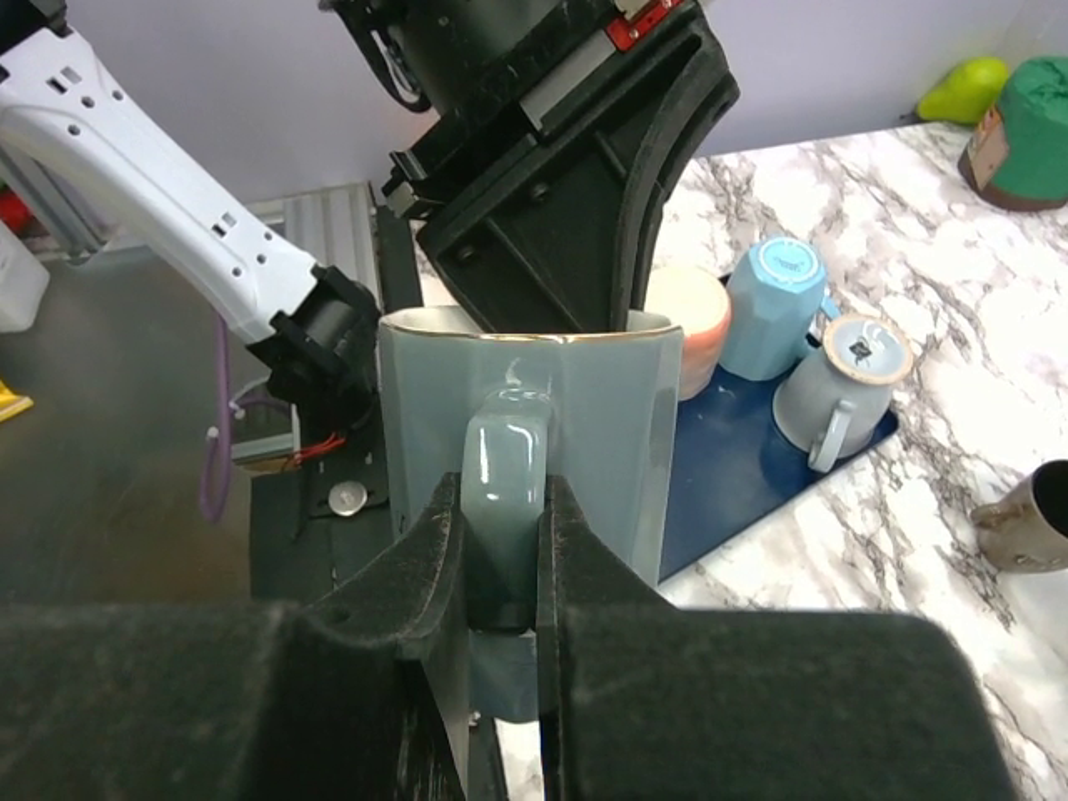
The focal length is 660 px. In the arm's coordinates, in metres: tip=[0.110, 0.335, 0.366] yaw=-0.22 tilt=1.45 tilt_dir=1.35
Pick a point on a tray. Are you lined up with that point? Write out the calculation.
Tray: at (736, 468)
Going straight down, the gripper lands at: (511, 490)
Offset right in the picture ≈ 0.173 m
Offset up in the picture ≈ 0.186 m
Picture right, in the arm's axes = (cos(yaw), sin(yaw)) = (cos(-0.22), sin(-0.22)) = (0.976, -0.218)
Picture up, in the arm's axes = (-sin(yaw), cos(yaw)) = (0.218, 0.976)
Move = offset right × picture right + offset up × picture up = 0.173 × (0.976, -0.218) + 0.186 × (0.218, 0.976) = (0.209, 0.144) m
Goal = tip + move = (0.110, 0.335) + (0.209, 0.144) = (0.319, 0.479) m
Length of the move = √(0.209² + 0.144²) = 0.254 m
Lined up (within 0.02 m)? 0.254 ≥ 0.02, so no
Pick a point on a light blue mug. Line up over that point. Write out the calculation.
Light blue mug: at (776, 287)
Going straight down, the gripper lands at: (511, 490)
Offset right in the picture ≈ 0.193 m
Offset up in the picture ≈ 0.284 m
Picture right, in the arm's axes = (cos(yaw), sin(yaw)) = (cos(-0.22), sin(-0.22)) = (0.976, -0.218)
Picture up, in the arm's axes = (-sin(yaw), cos(yaw)) = (0.218, 0.976)
Move = offset right × picture right + offset up × picture up = 0.193 × (0.976, -0.218) + 0.284 × (0.218, 0.976) = (0.250, 0.235) m
Goal = tip + move = (0.110, 0.335) + (0.250, 0.235) = (0.360, 0.570) m
Length of the move = √(0.250² + 0.235²) = 0.343 m
Lined up before the move (within 0.02 m)? 0.343 ≥ 0.02, so no
